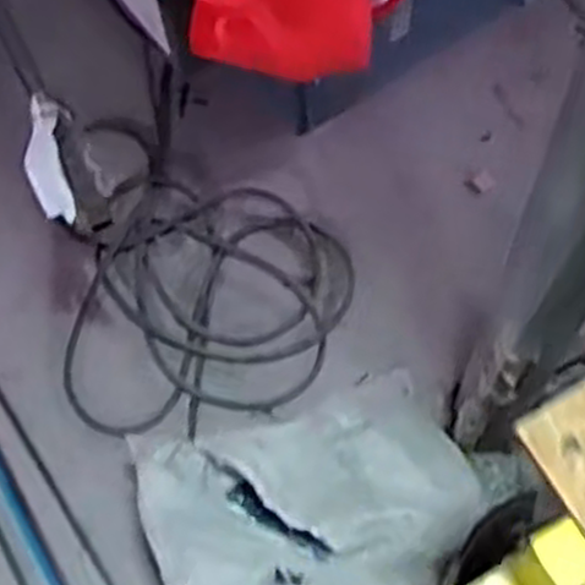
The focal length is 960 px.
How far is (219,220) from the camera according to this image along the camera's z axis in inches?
72.26

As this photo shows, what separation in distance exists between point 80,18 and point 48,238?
1.512 feet

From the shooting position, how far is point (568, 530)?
680 millimetres

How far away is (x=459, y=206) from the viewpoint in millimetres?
1822

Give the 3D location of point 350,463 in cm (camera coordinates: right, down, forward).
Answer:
(8.6, 24.6, 140.1)

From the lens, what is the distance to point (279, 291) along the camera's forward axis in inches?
69.68

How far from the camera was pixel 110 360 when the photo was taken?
175.9 cm

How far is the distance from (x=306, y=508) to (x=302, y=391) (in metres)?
0.390

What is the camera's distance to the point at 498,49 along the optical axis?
6.061 ft

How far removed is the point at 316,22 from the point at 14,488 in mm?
972

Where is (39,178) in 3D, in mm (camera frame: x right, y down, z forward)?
(-320, -147, 1245)

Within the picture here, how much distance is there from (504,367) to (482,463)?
521 mm

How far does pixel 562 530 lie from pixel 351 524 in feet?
2.213

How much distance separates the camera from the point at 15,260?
1846mm

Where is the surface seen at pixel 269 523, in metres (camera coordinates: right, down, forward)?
(-0.030, 0.328, 1.395)

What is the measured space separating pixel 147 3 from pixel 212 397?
678 millimetres

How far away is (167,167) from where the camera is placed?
6.512 feet

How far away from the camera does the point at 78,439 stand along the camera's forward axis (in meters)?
1.724
